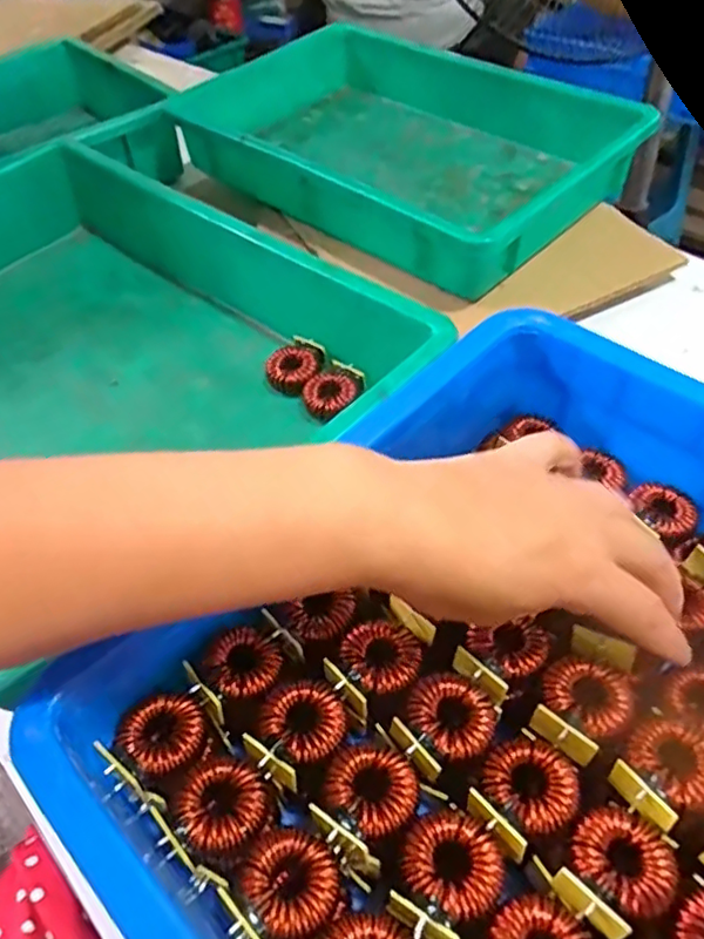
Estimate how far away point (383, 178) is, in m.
0.57
